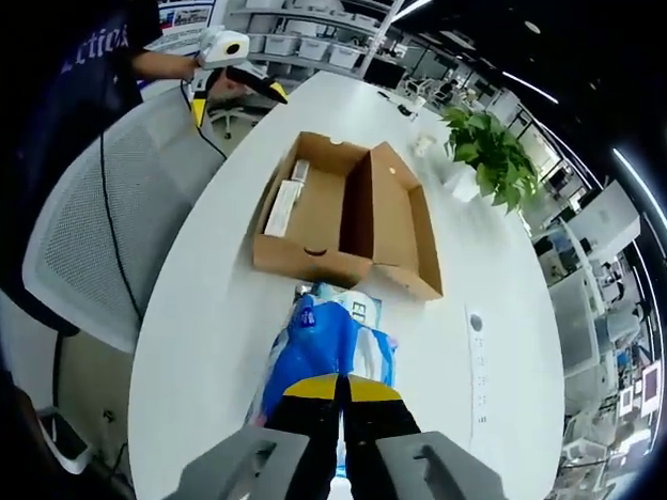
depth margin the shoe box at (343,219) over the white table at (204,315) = 16.6 cm
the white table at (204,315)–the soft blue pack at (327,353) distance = 22.5 cm
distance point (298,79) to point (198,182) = 238.4 cm
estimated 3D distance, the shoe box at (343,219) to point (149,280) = 36.7 cm
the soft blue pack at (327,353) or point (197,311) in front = The soft blue pack at (327,353)
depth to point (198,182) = 37.8 cm
